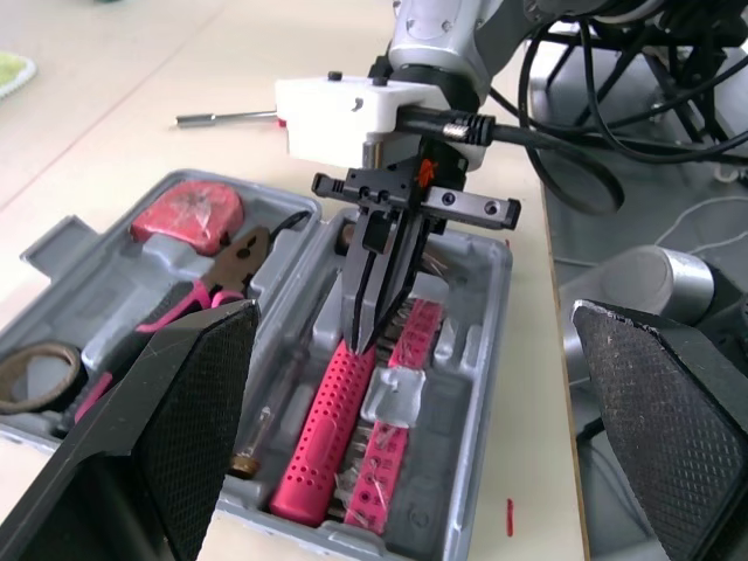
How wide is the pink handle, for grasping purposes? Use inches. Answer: 0.8 inches
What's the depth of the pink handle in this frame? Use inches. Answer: 7.9 inches
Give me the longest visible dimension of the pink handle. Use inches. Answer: 3.1 inches
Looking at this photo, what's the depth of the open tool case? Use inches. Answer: 9.1 inches
